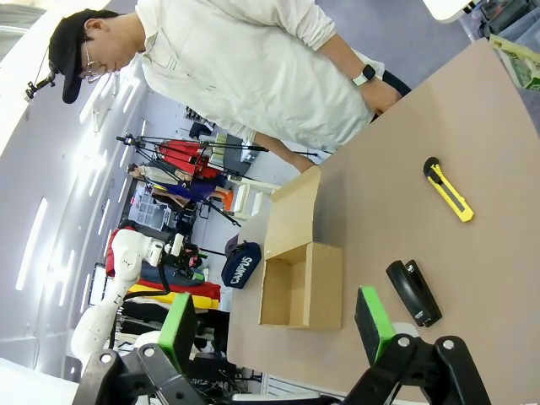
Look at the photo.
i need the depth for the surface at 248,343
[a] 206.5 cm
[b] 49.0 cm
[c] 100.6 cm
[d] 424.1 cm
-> c
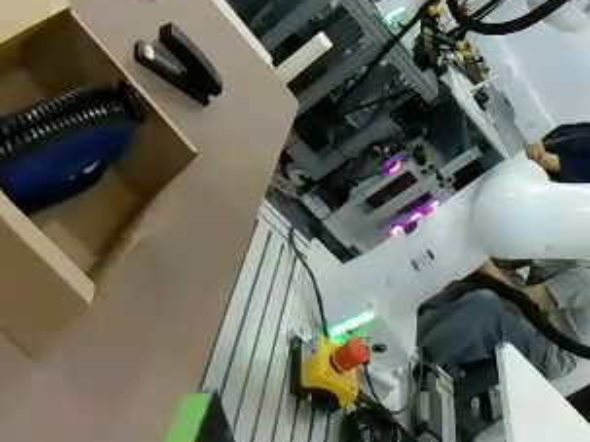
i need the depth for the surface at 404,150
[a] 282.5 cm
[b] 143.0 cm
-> a
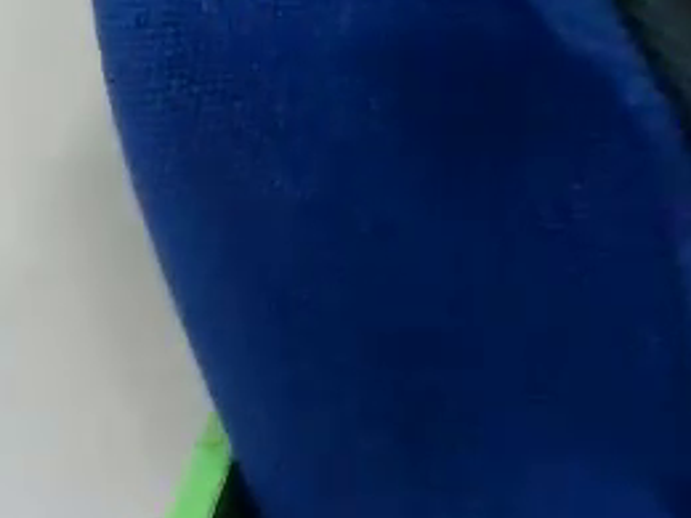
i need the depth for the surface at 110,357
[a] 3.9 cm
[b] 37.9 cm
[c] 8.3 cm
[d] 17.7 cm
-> d
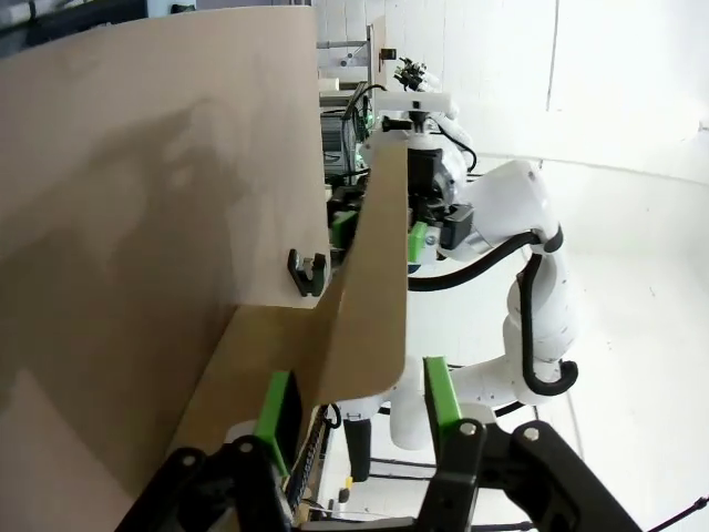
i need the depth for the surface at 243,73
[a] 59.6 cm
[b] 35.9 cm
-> b
